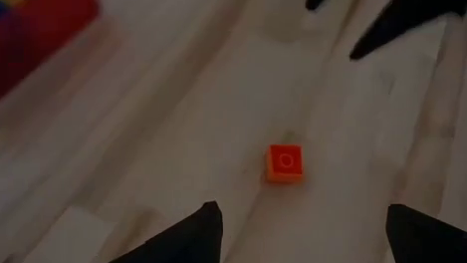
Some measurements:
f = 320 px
In my own camera frame, to point at the red bin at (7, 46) I have to go up.
The square orange plastic brick is located 203mm from the end effector's fingertips.
Moving straight along its axis, the tool tip reaches the level of the red bin after 181mm.
With respect to the fingers, the red bin is located on the left.
